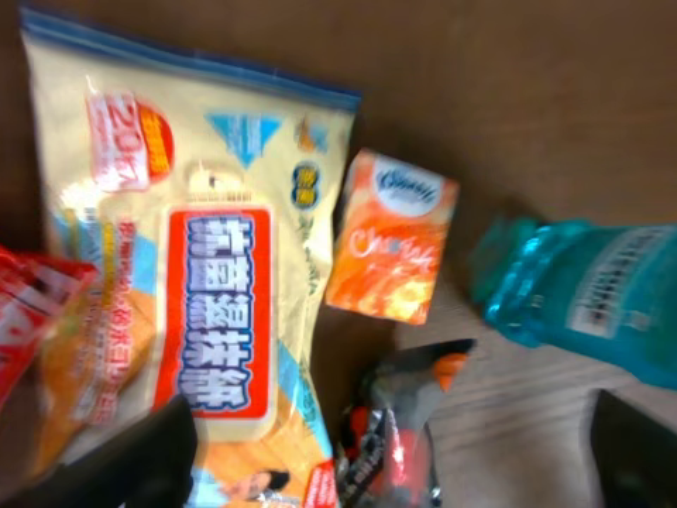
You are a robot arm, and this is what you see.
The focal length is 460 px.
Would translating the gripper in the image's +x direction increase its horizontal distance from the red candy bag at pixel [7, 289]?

yes

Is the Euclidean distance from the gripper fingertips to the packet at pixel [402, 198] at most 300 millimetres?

yes

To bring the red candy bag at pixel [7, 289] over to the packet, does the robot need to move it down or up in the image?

up

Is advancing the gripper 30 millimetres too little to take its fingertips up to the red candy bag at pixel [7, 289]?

yes

